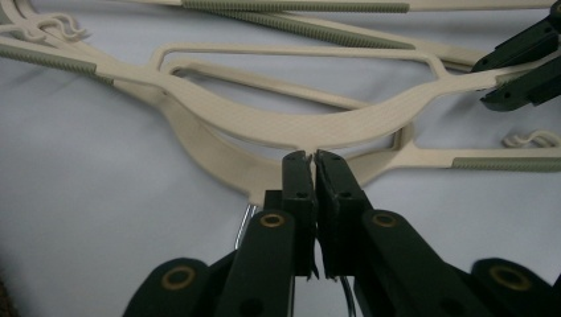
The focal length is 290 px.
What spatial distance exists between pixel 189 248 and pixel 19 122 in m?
0.126

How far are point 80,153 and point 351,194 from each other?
0.514 ft

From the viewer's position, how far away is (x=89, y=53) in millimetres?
180

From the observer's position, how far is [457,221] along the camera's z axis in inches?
6.22

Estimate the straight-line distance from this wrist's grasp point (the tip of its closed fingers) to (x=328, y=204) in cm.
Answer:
3.4

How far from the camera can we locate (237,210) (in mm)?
153

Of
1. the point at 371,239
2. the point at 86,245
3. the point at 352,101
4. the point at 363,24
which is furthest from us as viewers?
the point at 363,24

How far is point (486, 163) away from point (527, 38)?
0.067 meters

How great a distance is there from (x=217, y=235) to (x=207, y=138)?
5.4 cm

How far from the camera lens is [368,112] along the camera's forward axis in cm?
11.2

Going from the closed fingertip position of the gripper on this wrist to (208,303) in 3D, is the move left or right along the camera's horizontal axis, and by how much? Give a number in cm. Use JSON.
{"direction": "left", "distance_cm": 2.4}

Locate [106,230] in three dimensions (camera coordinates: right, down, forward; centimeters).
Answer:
(-8.9, 3.7, 14.6)

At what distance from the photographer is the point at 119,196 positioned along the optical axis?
15.3 centimetres

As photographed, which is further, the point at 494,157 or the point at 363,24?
the point at 363,24

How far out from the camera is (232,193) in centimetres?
15.7

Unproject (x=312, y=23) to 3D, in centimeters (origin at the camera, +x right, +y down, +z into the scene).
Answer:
(2.3, -9.2, 19.4)

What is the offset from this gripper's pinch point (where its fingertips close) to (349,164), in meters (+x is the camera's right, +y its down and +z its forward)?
(0.029, -0.003, 0.047)

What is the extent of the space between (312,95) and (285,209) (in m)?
0.117

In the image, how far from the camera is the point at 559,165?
16.6 centimetres

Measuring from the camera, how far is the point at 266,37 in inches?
7.73

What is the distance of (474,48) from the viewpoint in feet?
0.668

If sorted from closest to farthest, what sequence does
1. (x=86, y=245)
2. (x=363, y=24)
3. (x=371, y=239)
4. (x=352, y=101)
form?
(x=371, y=239)
(x=86, y=245)
(x=352, y=101)
(x=363, y=24)

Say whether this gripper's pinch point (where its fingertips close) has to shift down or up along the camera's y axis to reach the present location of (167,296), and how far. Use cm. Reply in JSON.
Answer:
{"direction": "down", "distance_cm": 1.8}

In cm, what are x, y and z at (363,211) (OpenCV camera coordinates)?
(2.1, 1.4, 7.3)

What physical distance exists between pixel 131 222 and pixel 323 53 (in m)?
0.150

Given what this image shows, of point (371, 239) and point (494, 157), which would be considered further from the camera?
point (494, 157)

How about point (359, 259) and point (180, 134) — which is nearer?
point (359, 259)
